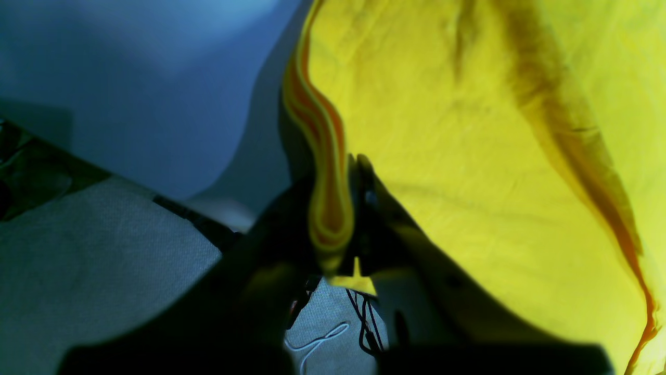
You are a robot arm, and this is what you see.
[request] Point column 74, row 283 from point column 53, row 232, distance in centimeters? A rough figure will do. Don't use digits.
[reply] Thirteen centimetres.
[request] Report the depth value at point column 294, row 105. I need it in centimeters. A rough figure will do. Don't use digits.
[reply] Eleven centimetres.
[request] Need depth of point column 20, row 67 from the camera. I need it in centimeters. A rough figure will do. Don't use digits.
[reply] Eight centimetres.
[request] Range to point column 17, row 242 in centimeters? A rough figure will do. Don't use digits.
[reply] Sixty-one centimetres.
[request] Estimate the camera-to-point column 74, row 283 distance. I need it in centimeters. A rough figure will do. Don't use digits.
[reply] Sixty-seven centimetres.
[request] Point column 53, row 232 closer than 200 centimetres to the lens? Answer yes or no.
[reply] Yes.
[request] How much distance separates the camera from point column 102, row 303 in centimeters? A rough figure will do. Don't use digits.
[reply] Seventy centimetres.
